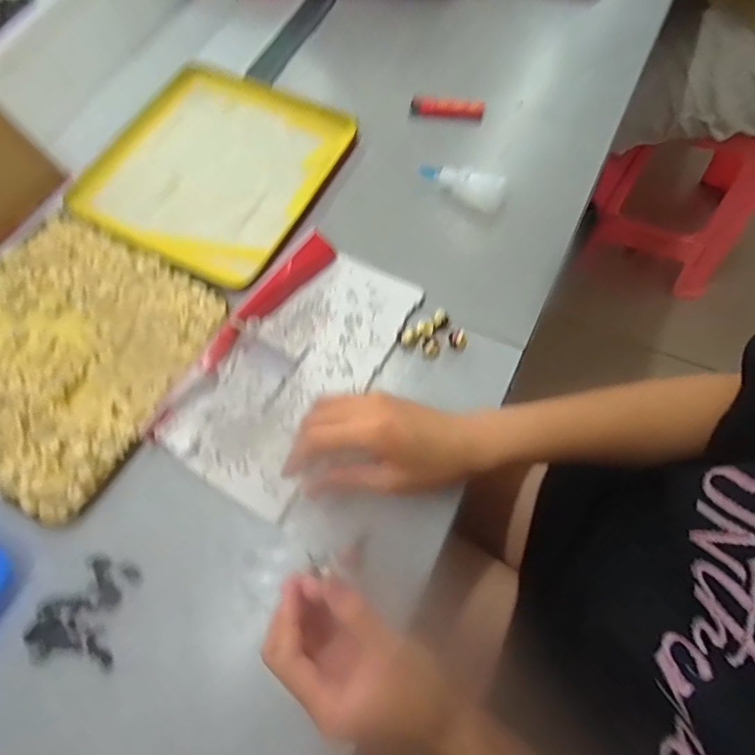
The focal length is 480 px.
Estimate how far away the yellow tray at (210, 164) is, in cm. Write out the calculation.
Endpoints: (66, 206), (357, 124)
Actual size ≈ 32.4 cm
Apparent size = √((357 - 66)² + (206 - 124)²) = 302 px
Depth = focal length · actual size / apparent size = 480 · 32.4 / 302 = 51.5 cm
